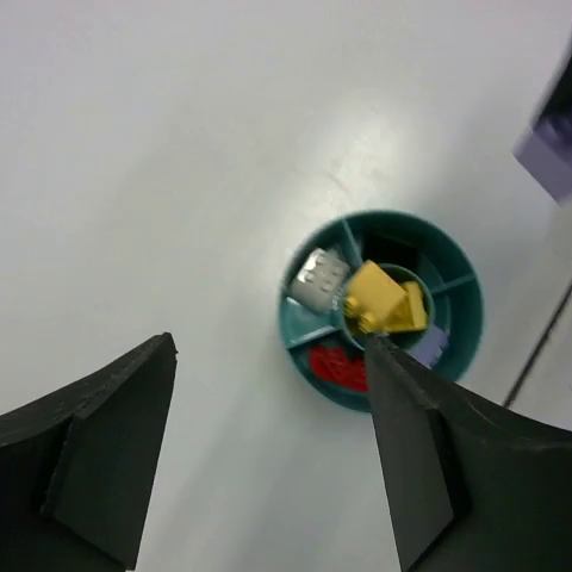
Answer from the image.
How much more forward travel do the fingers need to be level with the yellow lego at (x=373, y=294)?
approx. 11 centimetres
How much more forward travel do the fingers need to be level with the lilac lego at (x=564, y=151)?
approx. 9 centimetres
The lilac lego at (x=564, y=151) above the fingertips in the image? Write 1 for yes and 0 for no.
1
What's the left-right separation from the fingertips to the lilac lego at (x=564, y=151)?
right: 12 centimetres
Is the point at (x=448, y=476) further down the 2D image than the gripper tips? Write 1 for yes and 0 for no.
1
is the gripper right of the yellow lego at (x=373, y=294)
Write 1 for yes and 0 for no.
0
